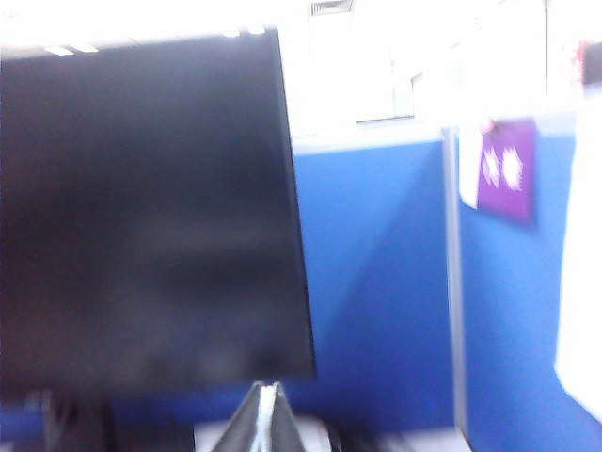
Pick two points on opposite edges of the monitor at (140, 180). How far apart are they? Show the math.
Actual span ≈ 36.3 cm
Opposite edges: (128, 45), (159, 389)
Span in the image = √((159 - 128)² + (389 - 45)²) = 345 px
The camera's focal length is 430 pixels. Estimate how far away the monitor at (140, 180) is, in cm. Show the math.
Depth = focal length × actual span / span in the image = 430 × 36.3 / 345 = 45.2 cm
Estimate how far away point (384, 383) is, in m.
0.638
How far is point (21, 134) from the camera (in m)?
0.435
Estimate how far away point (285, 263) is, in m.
0.454
